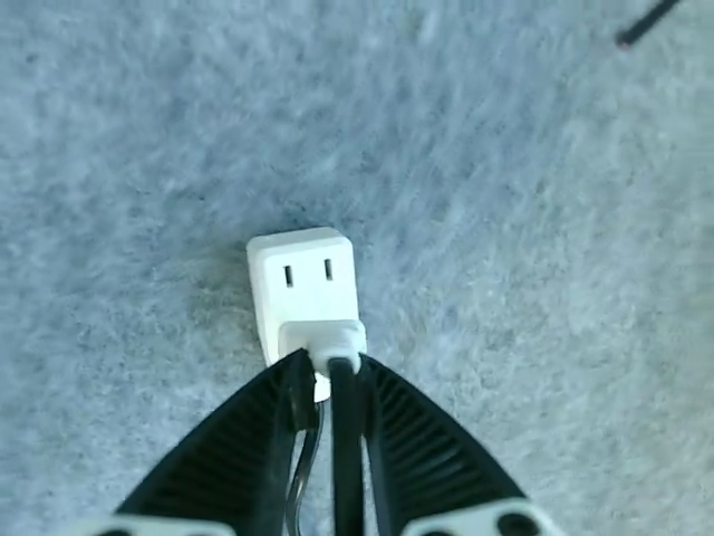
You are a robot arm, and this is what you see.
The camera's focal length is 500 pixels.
The white socket block located at [304, 286] lies at roughly 6.0 in from the camera.
The spot at pixel [438, 418] lies at roughly 4.0 in from the camera.
The spot at pixel [27, 327] lies at roughly 5.7 in from the camera.
